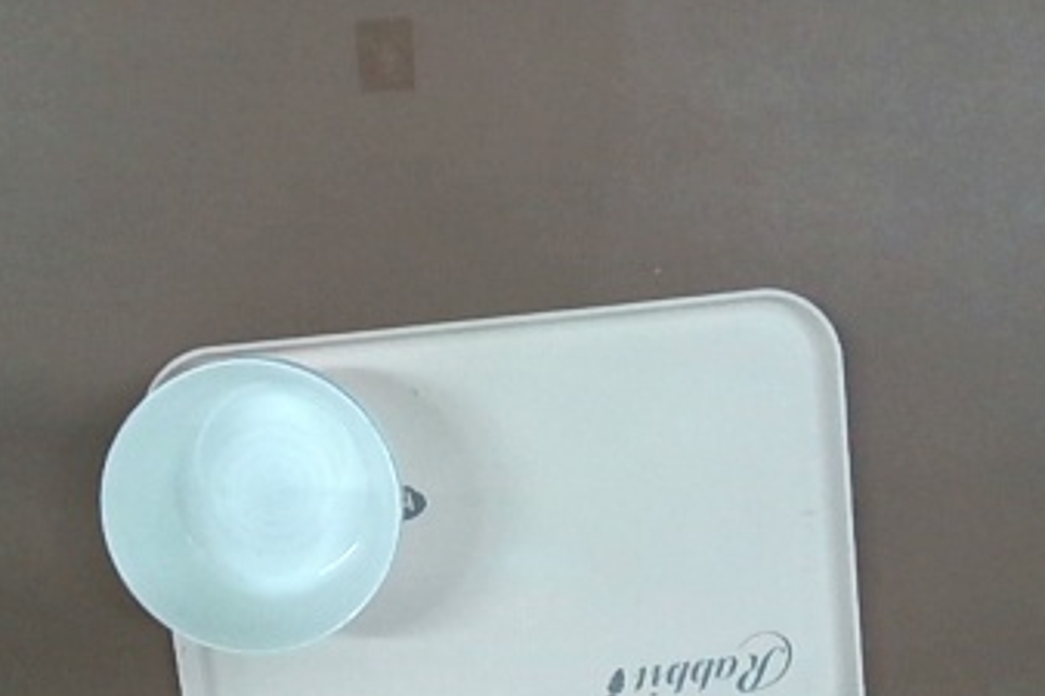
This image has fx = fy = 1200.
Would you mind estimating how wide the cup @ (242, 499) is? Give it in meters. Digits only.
0.12
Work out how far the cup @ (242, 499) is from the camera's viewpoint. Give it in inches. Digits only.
20
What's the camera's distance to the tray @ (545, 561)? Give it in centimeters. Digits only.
54
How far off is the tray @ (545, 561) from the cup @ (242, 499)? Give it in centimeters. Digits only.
14
